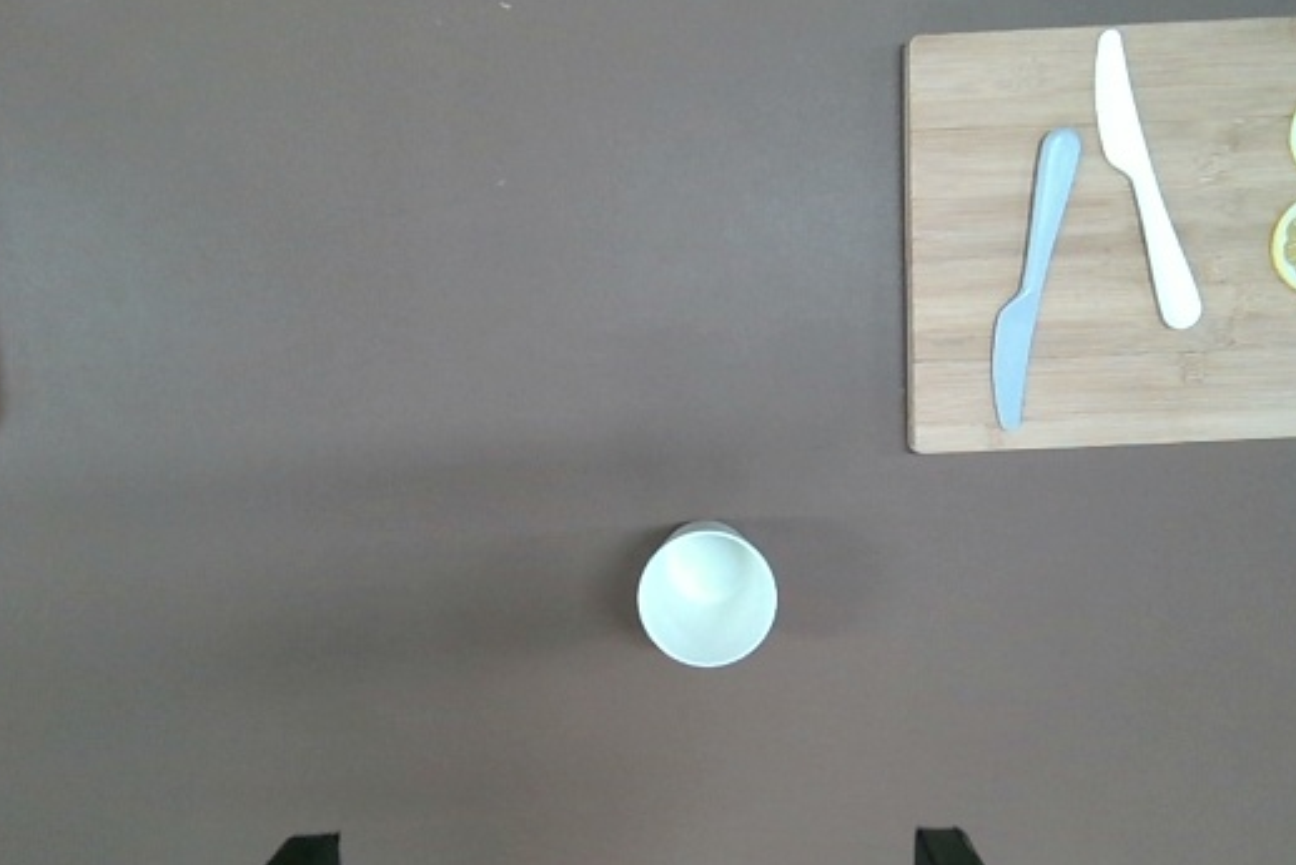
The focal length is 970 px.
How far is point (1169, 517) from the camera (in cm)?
60.8
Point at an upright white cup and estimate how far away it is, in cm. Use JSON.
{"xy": [708, 597], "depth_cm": 59.3}
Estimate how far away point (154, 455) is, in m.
0.601
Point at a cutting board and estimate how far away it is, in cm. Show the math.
Location: (1186, 364)
Endpoints: (1188, 22), (1207, 443)
Size in the image = √((1207 − 1188)² + (443 − 22)²) = 421 px
True size ≈ 24.5 cm
Depth = focal length × true size ÷ size in the image = 970 × 24.5 ÷ 421 = 56.4 cm
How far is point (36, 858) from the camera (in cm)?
64.7
